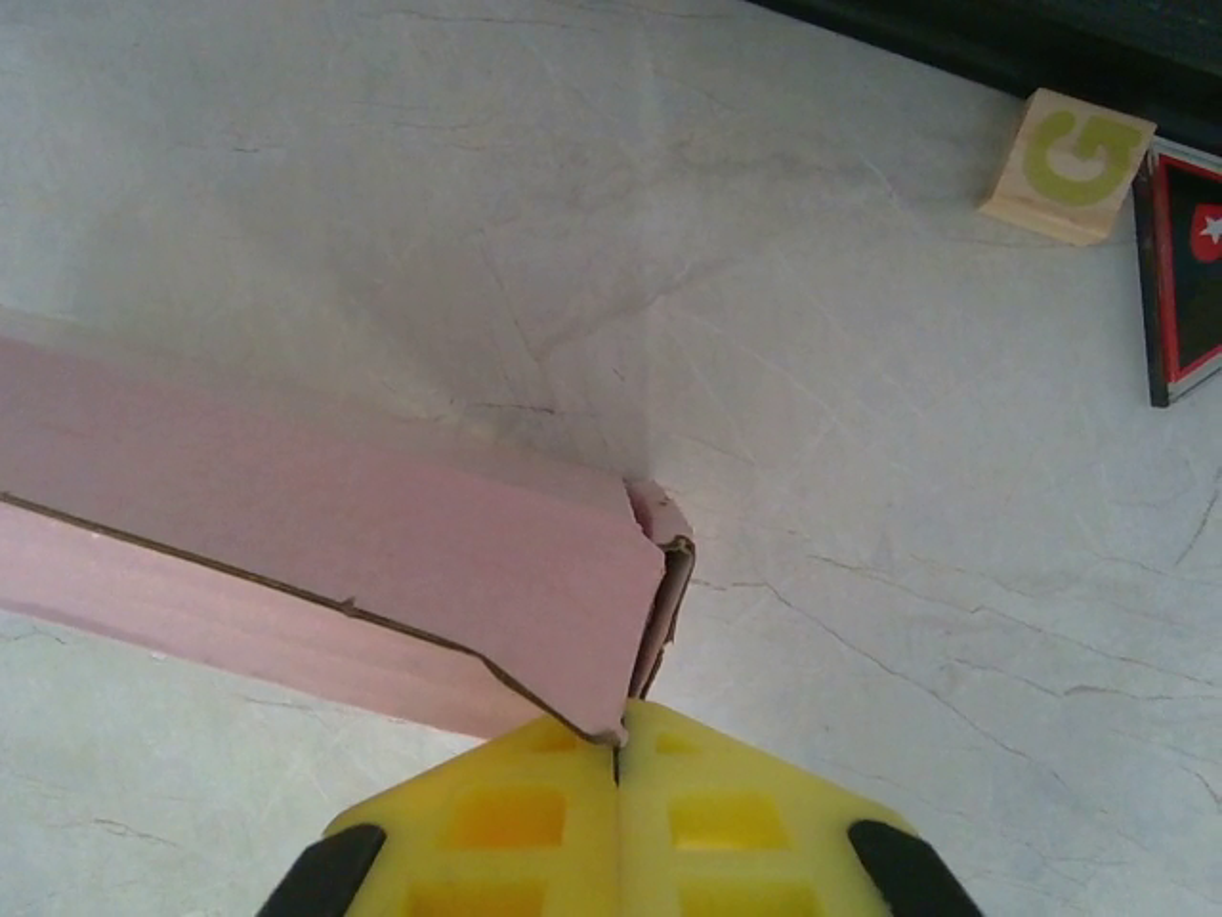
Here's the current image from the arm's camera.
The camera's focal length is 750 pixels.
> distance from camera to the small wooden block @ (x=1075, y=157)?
Roughly 187 mm.
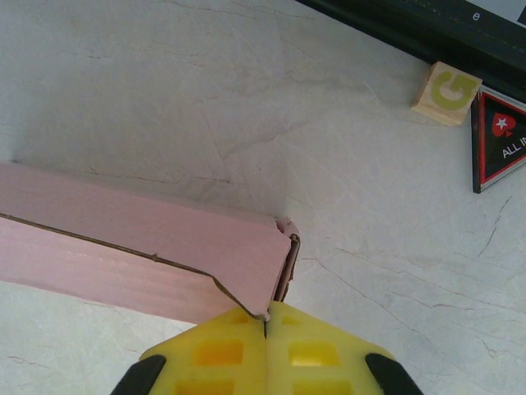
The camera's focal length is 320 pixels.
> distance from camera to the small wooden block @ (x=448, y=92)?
Roughly 198 mm.
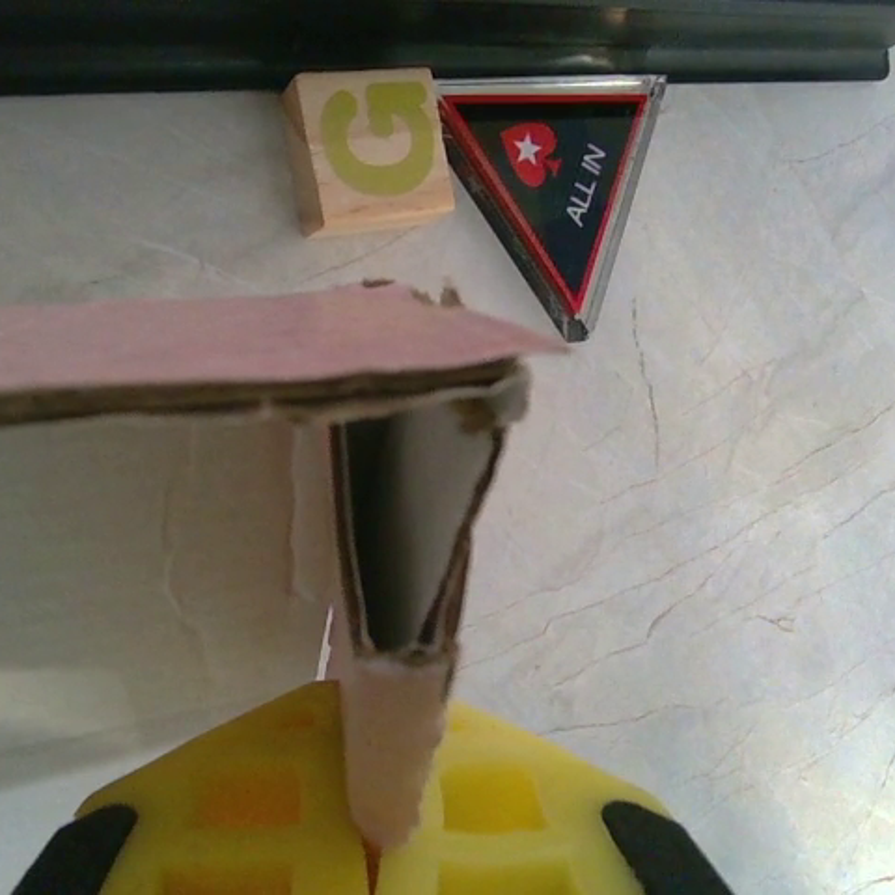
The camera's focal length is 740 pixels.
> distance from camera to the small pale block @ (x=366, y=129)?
Roughly 145 mm.
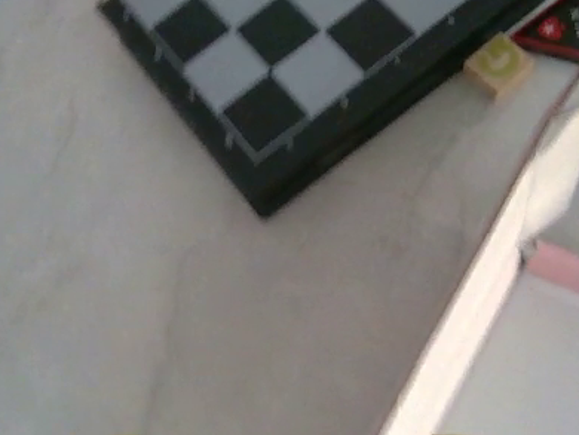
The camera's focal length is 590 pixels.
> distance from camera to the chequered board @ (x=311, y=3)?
Roughly 356 mm.
